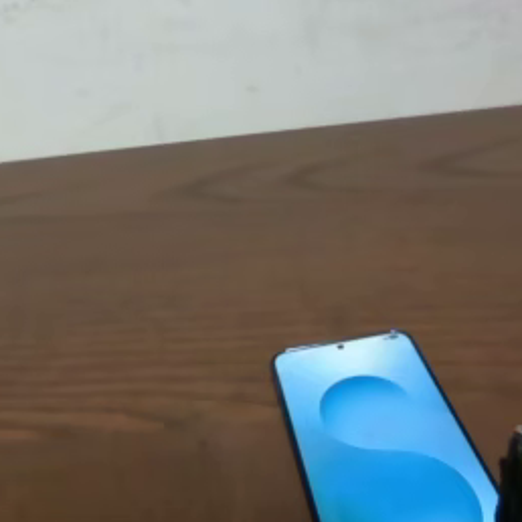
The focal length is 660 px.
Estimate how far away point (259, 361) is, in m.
0.351
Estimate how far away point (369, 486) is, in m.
0.267
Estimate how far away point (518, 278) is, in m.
0.383
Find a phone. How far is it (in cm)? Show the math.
Position in the image: (401, 486)
Edges: (309, 504), (479, 456)
Apparent size = √((479 - 309)² + (504 - 456)²) = 177 px
Real size ≈ 7.4 cm
Depth = focal length · real size / apparent size = 660 · 7.4 / 177 = 27.6 cm
